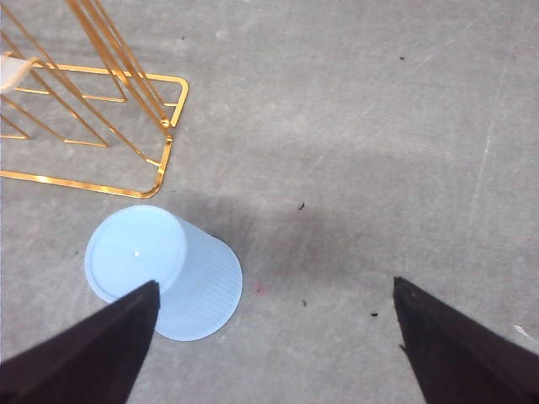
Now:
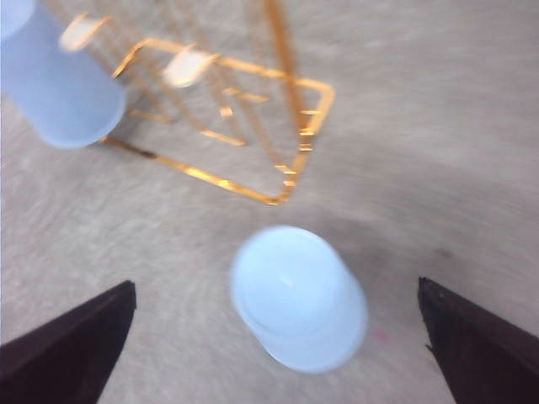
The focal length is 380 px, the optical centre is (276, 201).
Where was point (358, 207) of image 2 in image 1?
[225, 184]
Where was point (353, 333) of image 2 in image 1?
[233, 295]
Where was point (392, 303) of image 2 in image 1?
[265, 261]
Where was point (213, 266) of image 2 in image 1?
hidden
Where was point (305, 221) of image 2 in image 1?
[179, 207]
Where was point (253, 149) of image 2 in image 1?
[118, 149]
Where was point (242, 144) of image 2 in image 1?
[106, 147]
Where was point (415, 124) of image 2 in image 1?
[264, 102]
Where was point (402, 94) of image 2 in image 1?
[250, 77]
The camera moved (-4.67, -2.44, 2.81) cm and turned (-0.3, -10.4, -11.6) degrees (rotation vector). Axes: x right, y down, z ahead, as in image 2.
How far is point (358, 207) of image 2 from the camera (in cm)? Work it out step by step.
In image 1: (225, 184)
Lens distortion: small
Corrected for the turn = (225, 184) rotated by (0.3, 10.4, 11.6) degrees = (298, 179)
Disparity in x = 298 − 358 = -60 px
Pixels from centre = 298 − 276 = 22 px
Depth = (focal length × move right − pixels from centre × move ahead) ÷ disparity = (380 × (-4.67) − 22 × 2.81) ÷ (-60) = (-1774.6 − 61.82) ÷ (-60) = -1836.42 ÷ (-60) = 30.6 cm
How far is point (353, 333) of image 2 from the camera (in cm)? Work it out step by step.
In image 1: (233, 295)
Lens distortion: small
Corrected for the turn = (233, 295) rotated by (0.3, 10.4, 11.6) degrees = (284, 289)
Disparity in x = 284 − 353 = -69 px
Pixels from centre = 284 − 276 = 8 px
Depth = (focal length × move right − pixels from centre × move ahead) ÷ disparity = (380 × (-4.67) − 8 × 2.81) ÷ (-69) = (-1774.6 − 22.48) ÷ (-69) = -1797.08 ÷ (-69) = 26.0 cm
